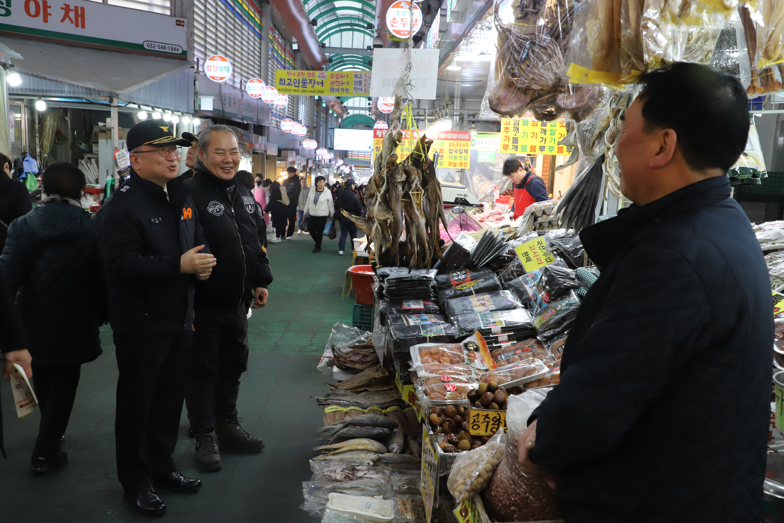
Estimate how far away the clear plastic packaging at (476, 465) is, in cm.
196.5
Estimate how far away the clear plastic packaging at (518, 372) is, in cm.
277.0
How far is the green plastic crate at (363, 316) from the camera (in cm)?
605.1
